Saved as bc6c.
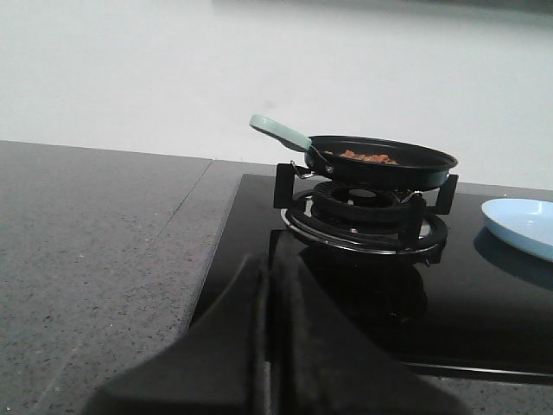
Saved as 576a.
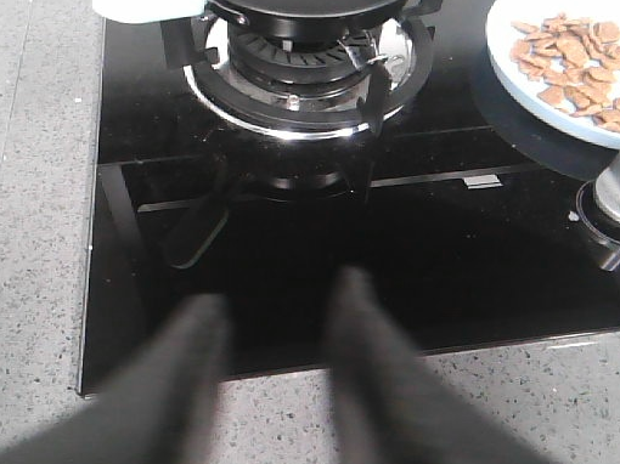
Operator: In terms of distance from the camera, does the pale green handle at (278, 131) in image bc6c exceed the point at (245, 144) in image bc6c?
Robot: No
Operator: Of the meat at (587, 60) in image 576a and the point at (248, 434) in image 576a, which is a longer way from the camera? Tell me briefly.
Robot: The meat at (587, 60) in image 576a is the farther one.
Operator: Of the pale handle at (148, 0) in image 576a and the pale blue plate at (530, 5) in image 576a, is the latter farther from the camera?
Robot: Yes
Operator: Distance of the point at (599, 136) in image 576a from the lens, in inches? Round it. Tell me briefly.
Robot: 15 in.
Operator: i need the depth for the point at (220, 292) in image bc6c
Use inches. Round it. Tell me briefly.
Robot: It's about 12 in away.
